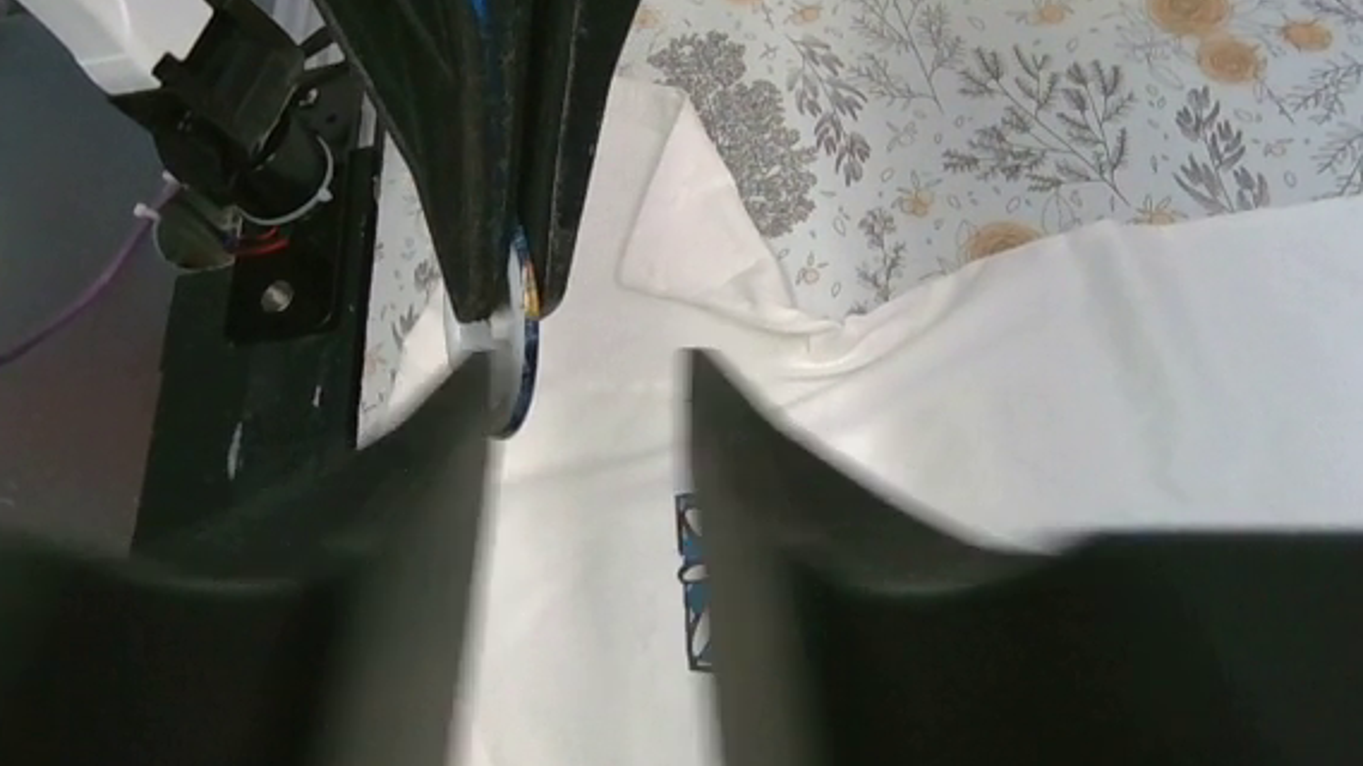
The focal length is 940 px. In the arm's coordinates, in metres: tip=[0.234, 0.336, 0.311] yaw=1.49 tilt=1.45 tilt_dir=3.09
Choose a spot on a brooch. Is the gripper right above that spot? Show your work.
Brooch: at (518, 353)
Going straight down, the gripper lands at: (772, 665)
Gap right in the picture ≈ -0.010 m
Gap up in the picture ≈ 0.002 m
Picture right, in the arm's axes = (cos(yaw), sin(yaw)) = (cos(1.49), sin(1.49)) = (0.081, 0.997)
Picture up, in the arm's axes = (-sin(yaw), cos(yaw)) = (-0.997, 0.081)
Move = gap right * picture right + gap up * picture up = -0.010 * (0.081, 0.997) + 0.002 * (-0.997, 0.081) = (-0.003, -0.010) m
Target = tip + move = (0.234, 0.336) + (-0.003, -0.010) = (0.231, 0.326) m
Length of the move = sqrt((-0.003)^2 + (-0.010)^2) = 0.010 m
Lined up (within 0.02 m)? 0.010 < 0.02, so yes
